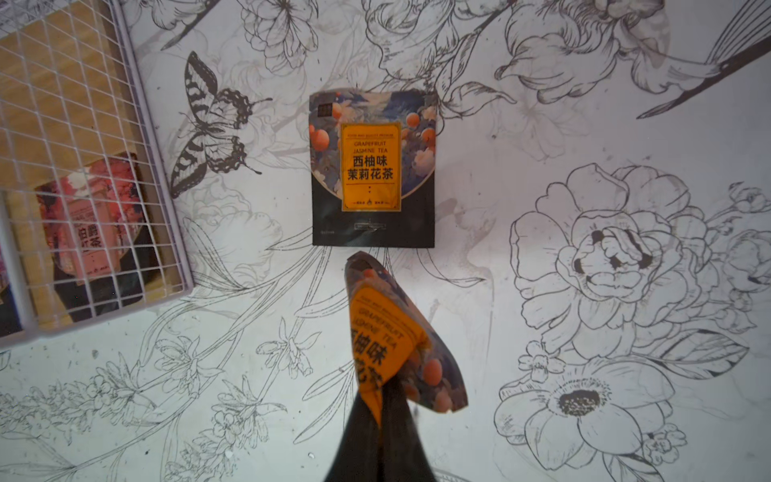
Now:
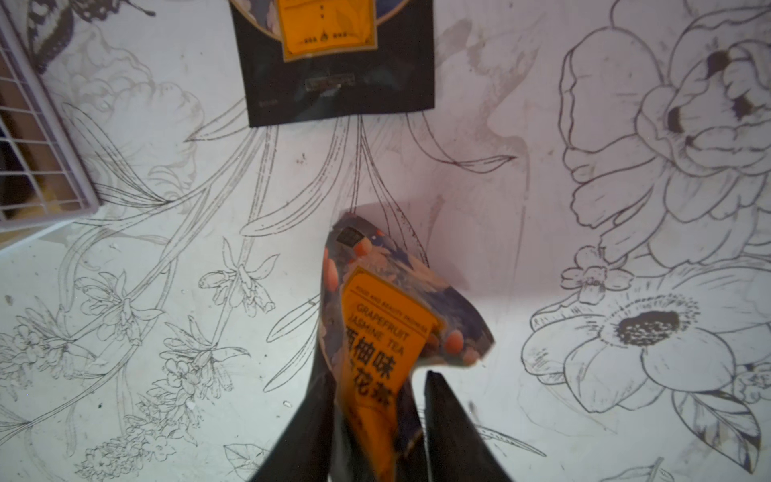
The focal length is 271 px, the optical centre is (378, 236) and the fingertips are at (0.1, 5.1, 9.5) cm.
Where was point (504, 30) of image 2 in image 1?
[476, 206]
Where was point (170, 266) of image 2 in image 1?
[236, 335]
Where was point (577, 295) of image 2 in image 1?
[530, 375]
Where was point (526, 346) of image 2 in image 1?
[497, 412]
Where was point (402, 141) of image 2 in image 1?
[413, 263]
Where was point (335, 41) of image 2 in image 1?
[376, 205]
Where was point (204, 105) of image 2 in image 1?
[284, 228]
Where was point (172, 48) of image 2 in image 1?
[268, 193]
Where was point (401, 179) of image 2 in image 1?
[411, 286]
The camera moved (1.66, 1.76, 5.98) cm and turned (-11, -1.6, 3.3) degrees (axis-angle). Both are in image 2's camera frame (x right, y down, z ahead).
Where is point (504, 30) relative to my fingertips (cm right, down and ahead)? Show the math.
Match in image 1: (476, 206)
Lens distortion: small, but non-square pixels can throw off triangulation
Depth ≈ 9.7 cm
Right of the camera ≈ 4.5 cm
Down from the camera ≈ -6.9 cm
Offset = (right, down, depth) - fingertips = (4.5, -6.9, 9.7) - (0.1, 5.1, 9.5) = (4.4, -12.0, 0.2) cm
Between the fingers? no
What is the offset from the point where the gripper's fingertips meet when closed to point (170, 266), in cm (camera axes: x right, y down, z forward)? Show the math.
Match in image 1: (236, 335)
Lens distortion: small
Corrected for the turn = (236, 335) rotated by (11, 1.6, -3.3) degrees = (257, 286)
Parallax in x = 257 - 170 = 87 px
Pixels from centre = 257 - 378 = -121 px
Depth = (focal length × move right - pixels from centre × move ahead) / parallax = (271 × 1.66 - (-121) × 5.98) / 87 = (449.86 - (-723.58)) / 87 = 1173.44 / 87 = 13.5 cm
Right of the camera = (x - centre x) × depth / focal length = (170 - 378) × 13.5 / 271 = -10.4 cm
Down from the camera = (y - centre y) × depth / focal length = (266 - 236) × 13.5 / 271 = 1.5 cm
Offset = (right, down, depth) - fingertips = (-10.4, 1.5, 13.5) - (0.1, 5.1, 9.5) = (-10.5, -3.6, 4.0) cm
Between the fingers? no
